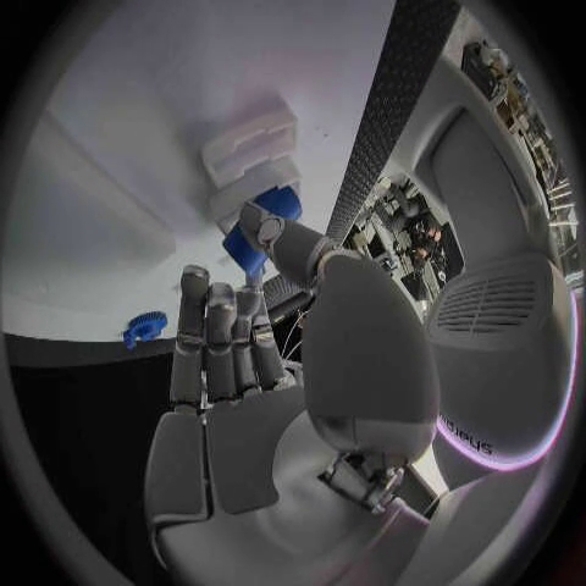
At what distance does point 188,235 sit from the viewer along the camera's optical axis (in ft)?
0.406

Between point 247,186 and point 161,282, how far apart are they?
13.1 cm

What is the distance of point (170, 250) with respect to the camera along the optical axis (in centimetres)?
12.5

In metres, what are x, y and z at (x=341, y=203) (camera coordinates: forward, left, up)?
(0.224, -0.078, 0.106)

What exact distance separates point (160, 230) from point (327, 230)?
0.850 feet

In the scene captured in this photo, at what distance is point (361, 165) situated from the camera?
6.31 inches

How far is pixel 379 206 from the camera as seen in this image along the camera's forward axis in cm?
199.8

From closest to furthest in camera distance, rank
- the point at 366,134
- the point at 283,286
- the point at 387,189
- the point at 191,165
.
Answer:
the point at 191,165 → the point at 366,134 → the point at 283,286 → the point at 387,189

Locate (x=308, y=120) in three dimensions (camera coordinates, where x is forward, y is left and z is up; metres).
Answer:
(0.086, -0.013, 0.091)

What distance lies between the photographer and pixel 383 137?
0.128 metres

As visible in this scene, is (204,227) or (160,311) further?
(160,311)

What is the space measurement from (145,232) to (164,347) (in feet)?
1.212

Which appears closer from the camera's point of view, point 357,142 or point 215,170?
point 215,170

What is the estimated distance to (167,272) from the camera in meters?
0.146

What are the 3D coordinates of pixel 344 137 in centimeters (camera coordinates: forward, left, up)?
(11.0, -4.7, 10.4)

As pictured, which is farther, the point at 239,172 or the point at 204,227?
the point at 204,227

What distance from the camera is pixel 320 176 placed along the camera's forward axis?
0.467ft

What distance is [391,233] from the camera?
2.195 meters

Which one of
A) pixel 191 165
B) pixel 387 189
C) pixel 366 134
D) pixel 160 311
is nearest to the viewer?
pixel 191 165

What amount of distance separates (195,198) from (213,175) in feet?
0.077

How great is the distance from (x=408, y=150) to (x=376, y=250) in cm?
129.6

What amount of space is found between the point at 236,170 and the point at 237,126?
24 mm

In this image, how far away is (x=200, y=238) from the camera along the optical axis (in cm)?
13.6
